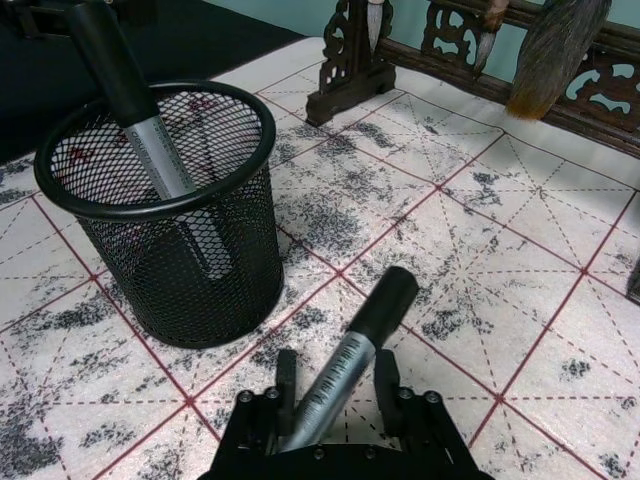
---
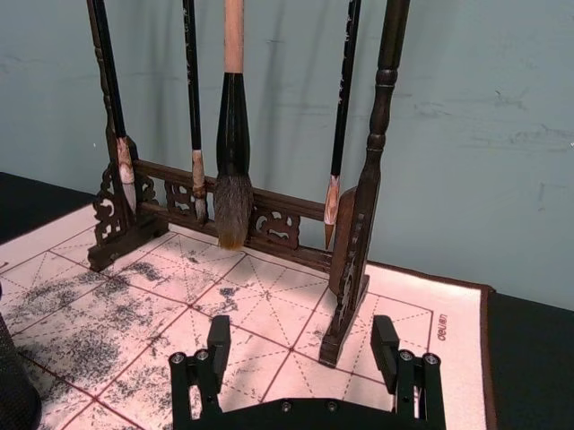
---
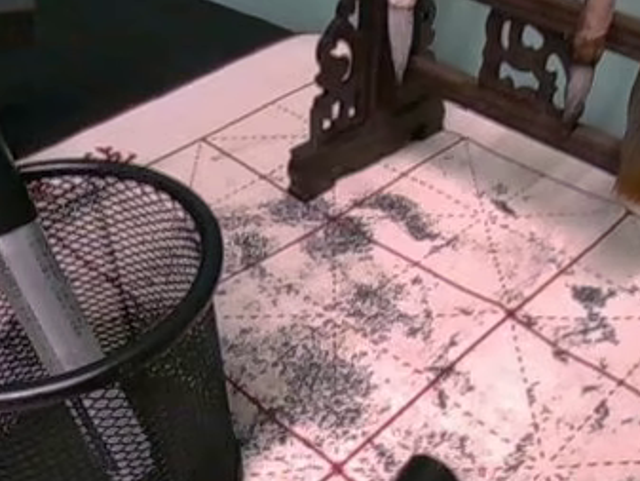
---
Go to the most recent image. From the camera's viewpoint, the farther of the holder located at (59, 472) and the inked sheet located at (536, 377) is the inked sheet.
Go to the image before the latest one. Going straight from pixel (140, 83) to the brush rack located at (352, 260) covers 35 cm.
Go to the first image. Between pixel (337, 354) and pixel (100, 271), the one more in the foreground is pixel (337, 354).
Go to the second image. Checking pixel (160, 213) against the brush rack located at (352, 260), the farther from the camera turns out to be pixel (160, 213).
